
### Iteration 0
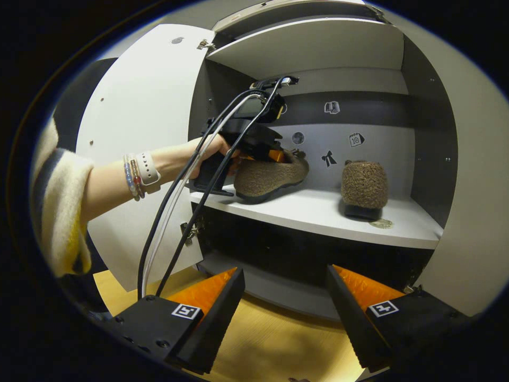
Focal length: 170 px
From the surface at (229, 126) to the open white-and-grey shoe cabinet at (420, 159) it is 0.39m.

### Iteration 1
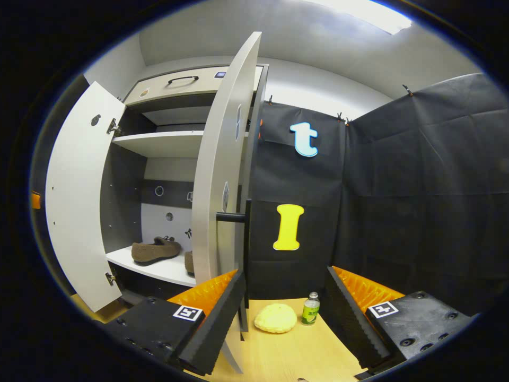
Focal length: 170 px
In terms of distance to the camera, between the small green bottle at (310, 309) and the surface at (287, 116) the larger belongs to the surface at (287, 116).
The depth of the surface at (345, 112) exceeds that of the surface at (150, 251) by 0.76m.

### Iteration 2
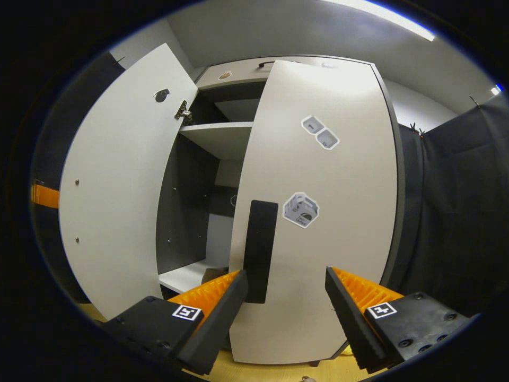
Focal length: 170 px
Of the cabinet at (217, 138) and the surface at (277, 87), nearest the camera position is the surface at (277, 87).
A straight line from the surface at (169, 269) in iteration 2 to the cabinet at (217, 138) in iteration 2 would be 0.45m long.
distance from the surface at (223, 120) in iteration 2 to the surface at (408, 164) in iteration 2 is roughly 1.11m
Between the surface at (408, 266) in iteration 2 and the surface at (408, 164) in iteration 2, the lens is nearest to the surface at (408, 266) in iteration 2.
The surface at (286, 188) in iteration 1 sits 1.05m from the camera.
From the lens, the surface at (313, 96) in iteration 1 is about 1.21m away.
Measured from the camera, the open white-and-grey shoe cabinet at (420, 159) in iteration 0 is 0.22m away.
